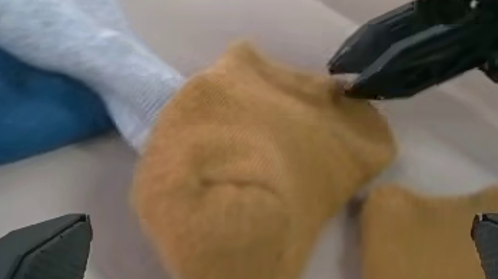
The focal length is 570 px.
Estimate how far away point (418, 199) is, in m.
0.228
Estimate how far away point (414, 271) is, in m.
0.192
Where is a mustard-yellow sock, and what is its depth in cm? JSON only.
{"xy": [261, 149], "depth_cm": 18.9}
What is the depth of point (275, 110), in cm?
21.4
